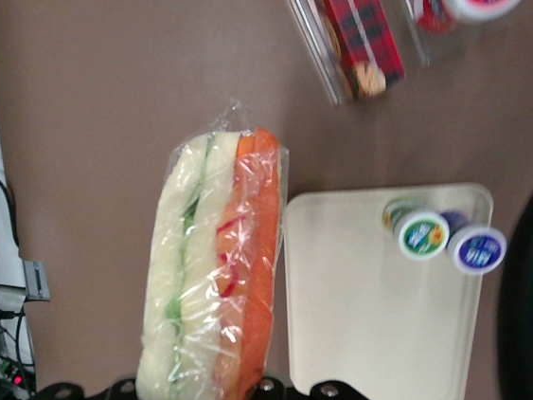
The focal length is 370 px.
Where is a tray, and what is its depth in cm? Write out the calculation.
Position in the image: (353, 303)
Opposite edges: (287, 300), (478, 300)
Span in the image = 478 - 287 = 191 px
Actual span: about 27.1 cm
Distance from the camera = focal length * actual span / span in the image = 370 * 27.1 / 191 = 52.5 cm
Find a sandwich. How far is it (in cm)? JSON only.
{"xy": [212, 285], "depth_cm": 10.6}
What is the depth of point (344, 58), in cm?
35.6
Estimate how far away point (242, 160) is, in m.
0.13
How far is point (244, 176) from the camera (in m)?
0.12
